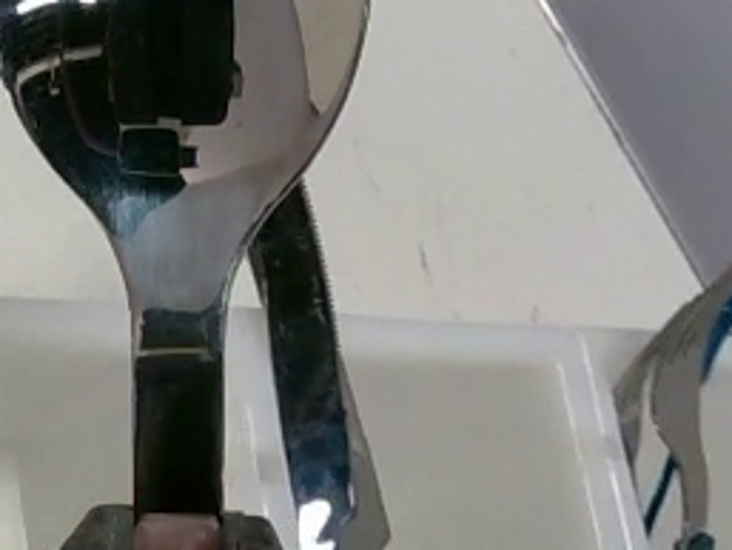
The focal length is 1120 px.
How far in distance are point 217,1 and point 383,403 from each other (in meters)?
0.185

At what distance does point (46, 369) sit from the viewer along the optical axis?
0.674ft

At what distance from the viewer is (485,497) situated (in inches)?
12.43

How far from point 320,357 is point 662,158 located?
40.5 cm

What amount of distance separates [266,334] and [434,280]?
183 millimetres

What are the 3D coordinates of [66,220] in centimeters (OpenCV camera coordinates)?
(-8.3, -1.5, 30.9)

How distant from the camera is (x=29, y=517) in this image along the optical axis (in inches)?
10.29

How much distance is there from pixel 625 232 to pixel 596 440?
8.82 inches

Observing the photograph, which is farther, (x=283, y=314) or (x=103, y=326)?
(x=283, y=314)

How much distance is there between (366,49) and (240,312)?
21.9 centimetres

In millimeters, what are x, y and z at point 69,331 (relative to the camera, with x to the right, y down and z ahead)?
(-56, 11, 206)

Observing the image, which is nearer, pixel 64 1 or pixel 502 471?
pixel 64 1

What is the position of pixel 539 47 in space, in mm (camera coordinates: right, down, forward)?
(75, -99, 521)

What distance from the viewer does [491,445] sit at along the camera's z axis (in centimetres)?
31.2

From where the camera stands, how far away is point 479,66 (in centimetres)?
48.2

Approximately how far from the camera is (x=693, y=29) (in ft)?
1.883

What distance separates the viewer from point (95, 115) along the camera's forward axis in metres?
0.114

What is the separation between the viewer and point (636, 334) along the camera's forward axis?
33.3 centimetres

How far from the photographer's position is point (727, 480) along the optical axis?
0.381 metres

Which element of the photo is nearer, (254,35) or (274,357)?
(254,35)

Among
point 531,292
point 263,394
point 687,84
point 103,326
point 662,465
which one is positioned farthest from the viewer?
point 687,84

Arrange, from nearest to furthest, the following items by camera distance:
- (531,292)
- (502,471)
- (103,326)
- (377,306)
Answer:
(103,326) → (502,471) → (377,306) → (531,292)

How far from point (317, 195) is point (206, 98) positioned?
0.271 meters
